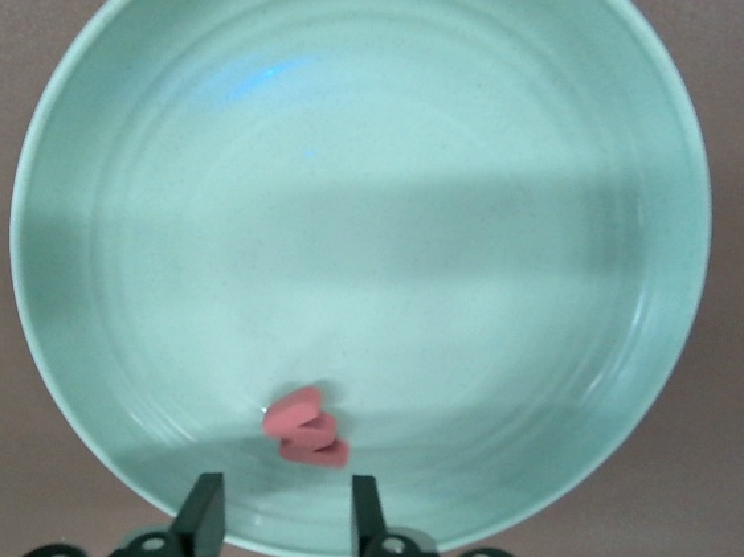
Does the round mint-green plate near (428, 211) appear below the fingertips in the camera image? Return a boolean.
false
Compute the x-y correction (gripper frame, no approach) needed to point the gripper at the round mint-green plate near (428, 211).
right 4.3 centimeters / up 9.3 centimeters
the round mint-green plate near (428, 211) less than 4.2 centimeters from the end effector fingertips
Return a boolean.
false
